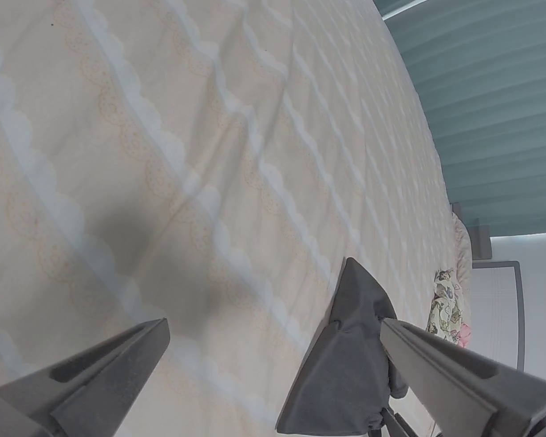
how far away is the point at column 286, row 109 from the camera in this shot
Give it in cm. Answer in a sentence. The point at column 286, row 109 lies at roughly 22.6 cm from the camera.
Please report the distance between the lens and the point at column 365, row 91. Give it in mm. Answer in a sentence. In this image, the depth of the point at column 365, row 91 is roughly 403 mm.
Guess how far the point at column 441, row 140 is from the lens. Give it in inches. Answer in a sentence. Relative to the camera, the point at column 441, row 140 sits at a depth of 51.0 in.
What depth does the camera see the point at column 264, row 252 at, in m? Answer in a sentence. The range from the camera to the point at column 264, row 252 is 0.191 m.
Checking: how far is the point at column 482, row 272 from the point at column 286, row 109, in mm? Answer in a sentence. The straight-line distance between the point at column 482, row 272 and the point at column 286, row 109 is 1859 mm.
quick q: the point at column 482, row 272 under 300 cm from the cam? Yes.
